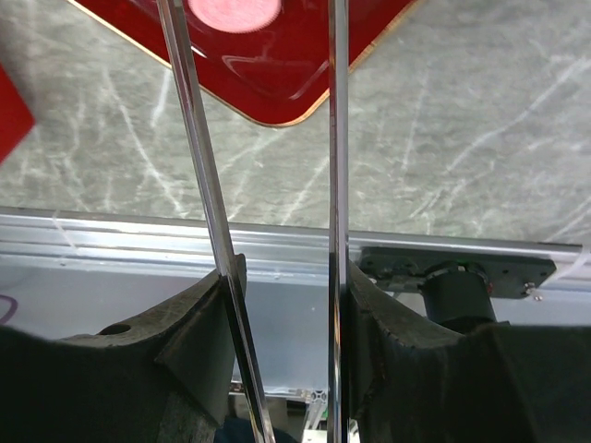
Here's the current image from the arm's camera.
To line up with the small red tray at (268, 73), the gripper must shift left.
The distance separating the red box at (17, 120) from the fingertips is twenty-three centimetres.
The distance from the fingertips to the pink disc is fourteen centimetres.
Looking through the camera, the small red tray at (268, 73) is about twenty-three centimetres away.
